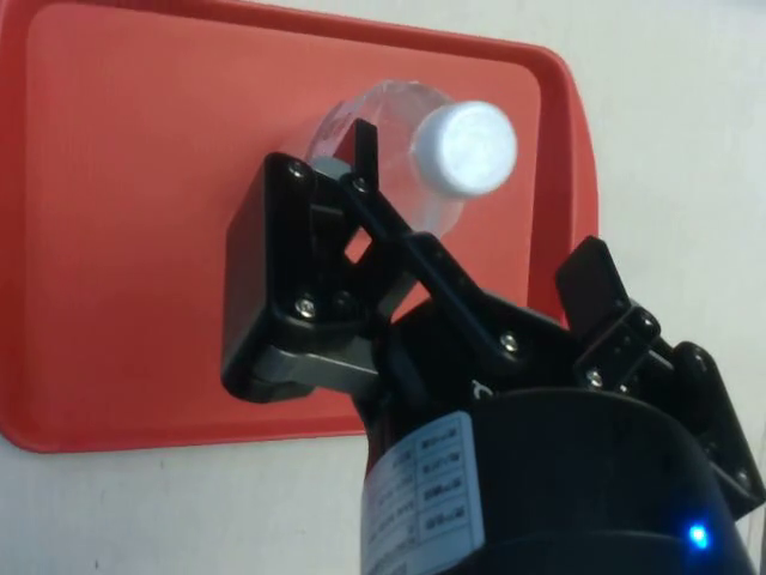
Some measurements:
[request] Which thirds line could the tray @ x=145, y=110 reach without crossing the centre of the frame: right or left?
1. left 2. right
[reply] 1
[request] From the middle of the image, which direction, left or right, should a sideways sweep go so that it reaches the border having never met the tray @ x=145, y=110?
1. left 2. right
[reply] 2
